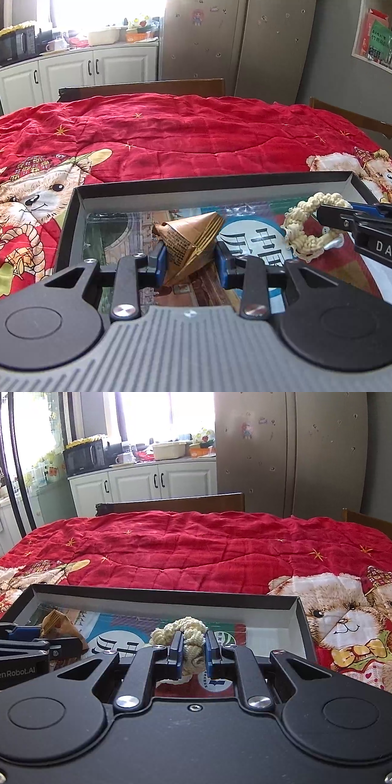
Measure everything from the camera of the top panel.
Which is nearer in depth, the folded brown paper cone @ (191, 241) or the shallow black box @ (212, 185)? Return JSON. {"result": "folded brown paper cone"}
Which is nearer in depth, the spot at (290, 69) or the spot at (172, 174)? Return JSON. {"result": "spot at (172, 174)"}
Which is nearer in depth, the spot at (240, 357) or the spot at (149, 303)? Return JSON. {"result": "spot at (240, 357)"}
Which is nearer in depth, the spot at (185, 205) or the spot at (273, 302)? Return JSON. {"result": "spot at (273, 302)"}
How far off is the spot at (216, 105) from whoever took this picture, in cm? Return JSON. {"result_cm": 41.6}
